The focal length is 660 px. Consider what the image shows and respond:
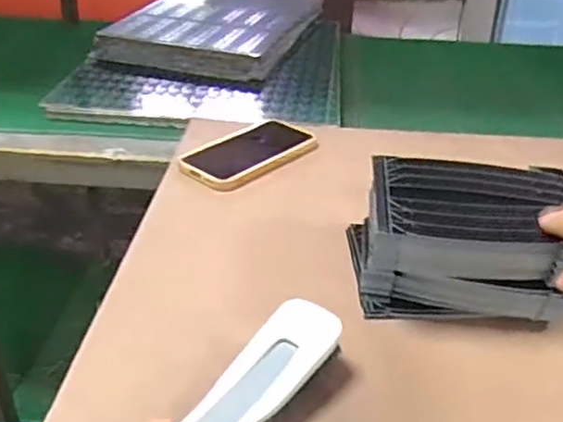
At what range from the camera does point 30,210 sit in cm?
189.4

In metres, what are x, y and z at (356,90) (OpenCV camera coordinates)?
(0.123, -0.197, 1.076)

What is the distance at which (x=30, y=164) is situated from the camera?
33.56 inches

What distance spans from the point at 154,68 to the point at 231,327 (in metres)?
0.65

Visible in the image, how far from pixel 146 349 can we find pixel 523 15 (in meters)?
2.41

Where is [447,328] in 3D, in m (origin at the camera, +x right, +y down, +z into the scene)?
(0.131, 0.093, 0.521)

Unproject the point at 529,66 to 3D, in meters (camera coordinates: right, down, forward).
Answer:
(0.452, -0.265, 1.210)

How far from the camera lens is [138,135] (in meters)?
0.91

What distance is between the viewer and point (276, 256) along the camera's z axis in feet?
1.92

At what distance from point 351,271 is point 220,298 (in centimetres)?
11.6

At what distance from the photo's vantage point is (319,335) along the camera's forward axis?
1.480 feet

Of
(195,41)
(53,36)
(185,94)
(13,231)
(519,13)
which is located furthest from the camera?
(519,13)

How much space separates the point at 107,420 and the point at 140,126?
574mm

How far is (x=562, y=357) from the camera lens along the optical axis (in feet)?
1.65

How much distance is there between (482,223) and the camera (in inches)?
19.45

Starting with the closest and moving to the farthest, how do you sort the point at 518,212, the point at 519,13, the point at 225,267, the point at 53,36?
the point at 518,212 → the point at 225,267 → the point at 53,36 → the point at 519,13

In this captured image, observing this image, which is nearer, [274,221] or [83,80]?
[274,221]

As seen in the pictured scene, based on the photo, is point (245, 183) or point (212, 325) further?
point (245, 183)

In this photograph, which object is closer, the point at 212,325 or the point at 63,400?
the point at 63,400

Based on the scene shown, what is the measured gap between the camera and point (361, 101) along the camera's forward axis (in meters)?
1.04

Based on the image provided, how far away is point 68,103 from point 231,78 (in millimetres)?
253

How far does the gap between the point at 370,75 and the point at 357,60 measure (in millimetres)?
61

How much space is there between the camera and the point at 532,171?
56.5cm
